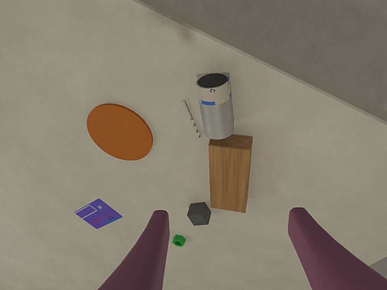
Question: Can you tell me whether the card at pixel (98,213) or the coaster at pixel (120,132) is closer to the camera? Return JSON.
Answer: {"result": "coaster"}

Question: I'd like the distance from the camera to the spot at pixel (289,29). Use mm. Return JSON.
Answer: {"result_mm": 1126}

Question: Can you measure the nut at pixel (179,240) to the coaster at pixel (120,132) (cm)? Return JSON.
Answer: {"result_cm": 23}

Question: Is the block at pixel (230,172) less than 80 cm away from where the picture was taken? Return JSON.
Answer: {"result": true}

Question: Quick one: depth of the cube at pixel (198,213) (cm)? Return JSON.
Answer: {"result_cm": 43}

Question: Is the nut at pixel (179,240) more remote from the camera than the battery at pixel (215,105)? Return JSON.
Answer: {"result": true}

